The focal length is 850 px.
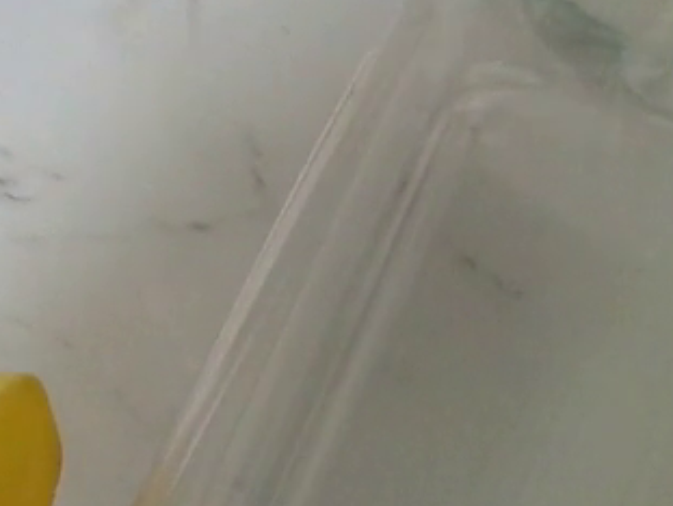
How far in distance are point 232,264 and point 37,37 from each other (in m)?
0.044

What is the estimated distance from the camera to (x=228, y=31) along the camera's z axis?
124 millimetres

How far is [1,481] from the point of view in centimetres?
9.2

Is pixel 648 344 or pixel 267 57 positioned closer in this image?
pixel 648 344

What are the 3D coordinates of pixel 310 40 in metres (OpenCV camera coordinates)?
(-0.004, -0.032, 0.124)

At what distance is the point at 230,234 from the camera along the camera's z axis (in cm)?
12.7

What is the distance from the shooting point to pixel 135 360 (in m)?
0.128

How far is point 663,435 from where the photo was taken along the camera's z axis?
0.083 meters

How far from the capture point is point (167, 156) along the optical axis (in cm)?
12.6

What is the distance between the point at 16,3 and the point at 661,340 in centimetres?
10.0

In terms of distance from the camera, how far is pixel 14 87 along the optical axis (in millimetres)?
126

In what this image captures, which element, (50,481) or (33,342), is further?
(33,342)

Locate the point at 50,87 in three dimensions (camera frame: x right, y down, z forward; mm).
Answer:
(-41, -24, 126)

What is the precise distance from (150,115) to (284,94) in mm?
20

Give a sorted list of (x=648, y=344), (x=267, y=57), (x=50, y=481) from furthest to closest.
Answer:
(x=267, y=57) > (x=50, y=481) > (x=648, y=344)

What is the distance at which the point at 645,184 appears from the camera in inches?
3.23

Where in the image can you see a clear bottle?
(559, 360)

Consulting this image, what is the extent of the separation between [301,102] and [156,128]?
0.021m
